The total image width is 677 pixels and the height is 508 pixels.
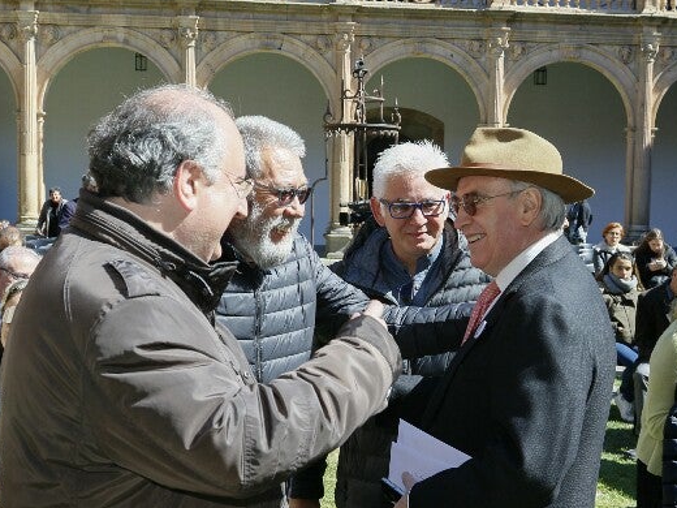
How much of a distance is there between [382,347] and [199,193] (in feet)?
1.47

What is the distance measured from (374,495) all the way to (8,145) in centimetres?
2017

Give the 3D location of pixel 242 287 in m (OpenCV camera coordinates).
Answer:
(-0.28, 0.10, 2.91)

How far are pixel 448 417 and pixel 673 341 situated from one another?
1.88m

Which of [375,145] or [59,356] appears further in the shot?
[375,145]

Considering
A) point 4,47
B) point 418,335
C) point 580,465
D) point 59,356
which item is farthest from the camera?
point 4,47

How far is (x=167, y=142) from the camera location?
1773 mm

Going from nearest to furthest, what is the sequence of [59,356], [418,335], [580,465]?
1. [59,356]
2. [580,465]
3. [418,335]

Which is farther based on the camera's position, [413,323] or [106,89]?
[106,89]

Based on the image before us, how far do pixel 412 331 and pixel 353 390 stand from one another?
114 centimetres

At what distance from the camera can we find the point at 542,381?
2.12 metres

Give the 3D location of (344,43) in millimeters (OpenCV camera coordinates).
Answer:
(118, -4058, 19090)

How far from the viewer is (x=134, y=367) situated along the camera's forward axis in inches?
62.0

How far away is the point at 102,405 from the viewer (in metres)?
1.60

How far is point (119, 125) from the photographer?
1806 millimetres

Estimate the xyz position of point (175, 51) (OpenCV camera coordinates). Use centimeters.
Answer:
(-312, -388, 1912)

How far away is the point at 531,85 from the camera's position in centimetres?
2214

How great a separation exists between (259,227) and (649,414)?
198cm

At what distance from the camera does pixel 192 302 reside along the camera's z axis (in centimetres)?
177

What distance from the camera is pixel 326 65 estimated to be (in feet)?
63.3

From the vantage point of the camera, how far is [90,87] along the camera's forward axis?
838 inches

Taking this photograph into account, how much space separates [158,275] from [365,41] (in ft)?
59.2

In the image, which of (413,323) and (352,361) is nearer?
(352,361)
